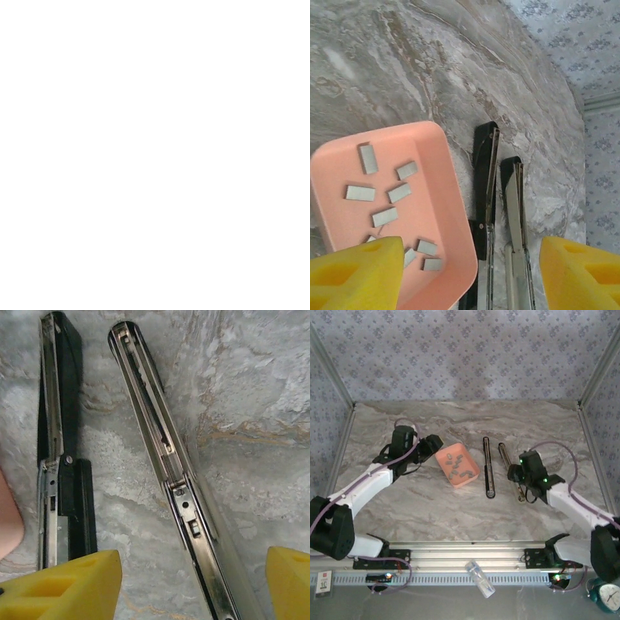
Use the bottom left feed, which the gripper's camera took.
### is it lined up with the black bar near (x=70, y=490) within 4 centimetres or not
nope

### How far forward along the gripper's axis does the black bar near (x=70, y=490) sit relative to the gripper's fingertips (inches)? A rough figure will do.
4 inches

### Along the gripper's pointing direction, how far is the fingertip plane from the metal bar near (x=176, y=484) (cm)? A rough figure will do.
7 centimetres

